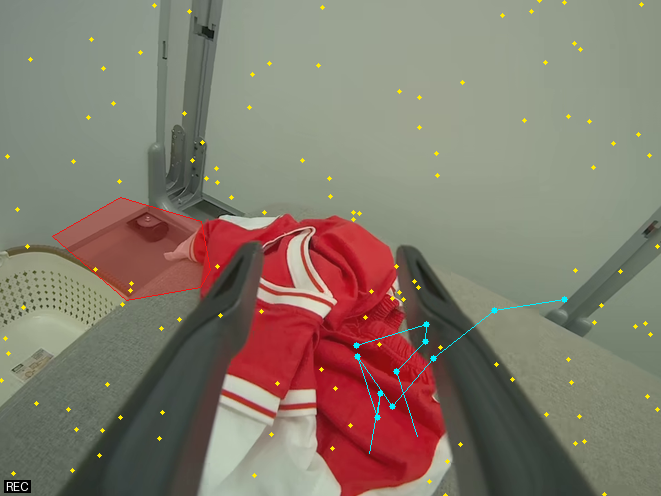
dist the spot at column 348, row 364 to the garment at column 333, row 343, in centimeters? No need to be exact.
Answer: 2
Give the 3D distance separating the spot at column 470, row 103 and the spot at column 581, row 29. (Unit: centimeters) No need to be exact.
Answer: 16
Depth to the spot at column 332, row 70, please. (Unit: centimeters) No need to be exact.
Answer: 55
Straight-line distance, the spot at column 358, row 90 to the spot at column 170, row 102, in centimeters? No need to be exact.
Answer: 37
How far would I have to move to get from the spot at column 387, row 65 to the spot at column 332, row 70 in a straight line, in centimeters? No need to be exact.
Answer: 9
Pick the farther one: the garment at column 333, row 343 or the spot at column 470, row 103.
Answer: spot at column 470, row 103
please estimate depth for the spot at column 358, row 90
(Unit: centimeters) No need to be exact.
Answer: 56
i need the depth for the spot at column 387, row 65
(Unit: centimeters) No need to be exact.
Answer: 52
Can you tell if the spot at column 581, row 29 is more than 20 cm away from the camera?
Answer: Yes
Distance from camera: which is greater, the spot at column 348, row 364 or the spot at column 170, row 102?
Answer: spot at column 170, row 102
